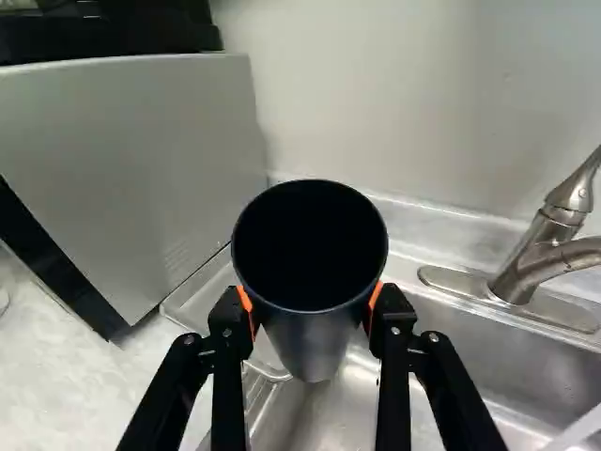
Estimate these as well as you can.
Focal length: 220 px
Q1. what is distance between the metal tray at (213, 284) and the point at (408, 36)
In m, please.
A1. approx. 0.490 metres

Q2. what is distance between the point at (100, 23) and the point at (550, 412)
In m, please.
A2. approx. 0.818 metres

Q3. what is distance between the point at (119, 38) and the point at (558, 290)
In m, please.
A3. approx. 0.720 metres

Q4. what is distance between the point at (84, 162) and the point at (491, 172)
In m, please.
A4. approx. 0.542 metres

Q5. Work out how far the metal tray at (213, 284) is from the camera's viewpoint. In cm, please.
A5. approx. 39.1 centimetres

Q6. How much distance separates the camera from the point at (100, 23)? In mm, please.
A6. approx. 208 millimetres

